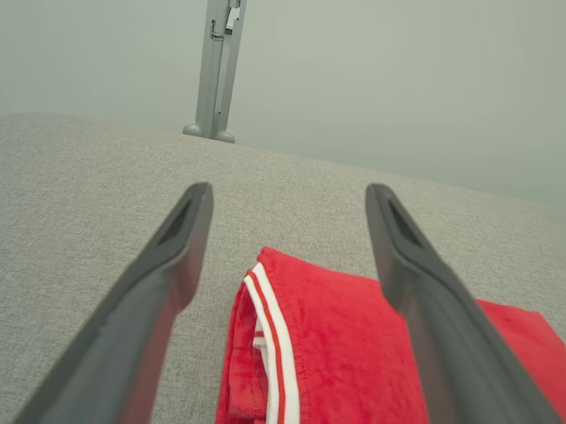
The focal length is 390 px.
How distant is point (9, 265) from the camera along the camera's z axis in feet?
0.786

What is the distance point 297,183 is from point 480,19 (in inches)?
19.24

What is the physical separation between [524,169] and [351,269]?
648 mm

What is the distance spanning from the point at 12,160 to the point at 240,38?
0.443 meters

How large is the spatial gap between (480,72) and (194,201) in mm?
724

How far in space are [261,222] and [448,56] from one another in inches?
21.06

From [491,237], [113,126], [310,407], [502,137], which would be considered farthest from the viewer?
[502,137]

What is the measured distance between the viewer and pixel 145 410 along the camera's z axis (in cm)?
7.0

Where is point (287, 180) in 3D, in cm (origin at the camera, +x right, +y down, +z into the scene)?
(0.6, -3.3, 39.2)

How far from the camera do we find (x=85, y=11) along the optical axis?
2.022 ft

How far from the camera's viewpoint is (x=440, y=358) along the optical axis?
6.4 centimetres

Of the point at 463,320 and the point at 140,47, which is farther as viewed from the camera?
the point at 140,47

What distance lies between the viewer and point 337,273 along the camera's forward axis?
243 millimetres

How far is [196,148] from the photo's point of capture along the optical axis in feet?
1.383

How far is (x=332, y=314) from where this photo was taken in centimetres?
21.9

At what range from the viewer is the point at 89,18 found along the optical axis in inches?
24.48

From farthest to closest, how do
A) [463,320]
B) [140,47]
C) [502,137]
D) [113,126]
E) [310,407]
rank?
[502,137], [140,47], [113,126], [310,407], [463,320]

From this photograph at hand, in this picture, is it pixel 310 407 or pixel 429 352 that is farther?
pixel 310 407

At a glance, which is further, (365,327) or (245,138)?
(245,138)

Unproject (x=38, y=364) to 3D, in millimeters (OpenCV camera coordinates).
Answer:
(-125, 78, 198)

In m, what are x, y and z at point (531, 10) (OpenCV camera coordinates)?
(0.417, -0.337, 0.604)

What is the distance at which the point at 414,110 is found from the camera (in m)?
0.706

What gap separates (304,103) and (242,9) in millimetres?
201
